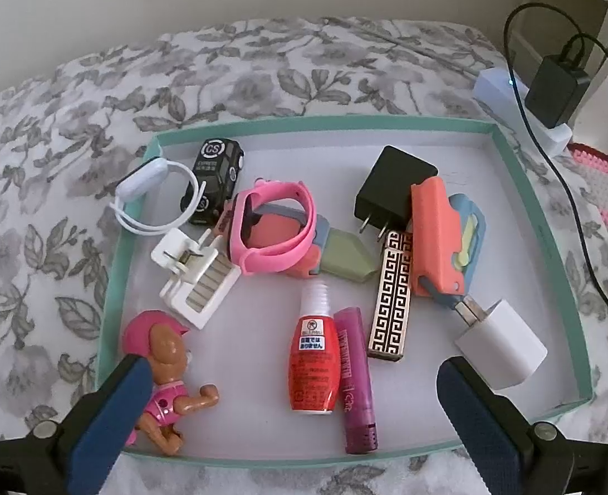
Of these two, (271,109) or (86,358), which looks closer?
(86,358)

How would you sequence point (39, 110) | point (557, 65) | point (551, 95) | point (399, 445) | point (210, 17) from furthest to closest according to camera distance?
point (210, 17) > point (39, 110) > point (551, 95) > point (557, 65) > point (399, 445)

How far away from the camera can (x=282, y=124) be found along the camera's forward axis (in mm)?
254

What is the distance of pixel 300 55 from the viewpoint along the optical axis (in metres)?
0.354

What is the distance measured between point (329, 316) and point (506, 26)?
285 millimetres

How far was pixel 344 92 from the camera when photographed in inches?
12.27

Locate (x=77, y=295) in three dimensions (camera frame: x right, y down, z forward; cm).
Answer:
(-17.0, 3.5, 21.6)

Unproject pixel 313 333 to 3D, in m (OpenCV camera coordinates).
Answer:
(0.005, 0.045, 0.177)

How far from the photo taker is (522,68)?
1.400 ft

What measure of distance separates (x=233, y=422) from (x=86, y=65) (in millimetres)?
539

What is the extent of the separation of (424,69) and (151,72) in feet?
1.080

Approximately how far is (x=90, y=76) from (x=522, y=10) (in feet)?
2.264

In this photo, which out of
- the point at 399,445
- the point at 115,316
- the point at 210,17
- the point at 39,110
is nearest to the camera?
the point at 399,445

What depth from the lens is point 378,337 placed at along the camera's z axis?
0.179 m

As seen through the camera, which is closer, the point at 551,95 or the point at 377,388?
the point at 377,388

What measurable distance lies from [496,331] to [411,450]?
0.245ft

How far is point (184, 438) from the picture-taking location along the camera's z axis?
16.6 centimetres

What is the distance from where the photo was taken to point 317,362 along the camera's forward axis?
0.169 meters

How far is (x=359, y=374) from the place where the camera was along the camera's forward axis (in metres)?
0.170

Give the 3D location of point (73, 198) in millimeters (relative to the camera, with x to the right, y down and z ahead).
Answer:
(-211, -47, 263)

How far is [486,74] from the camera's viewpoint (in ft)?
0.971

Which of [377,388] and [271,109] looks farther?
[271,109]

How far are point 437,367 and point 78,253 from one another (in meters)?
0.274
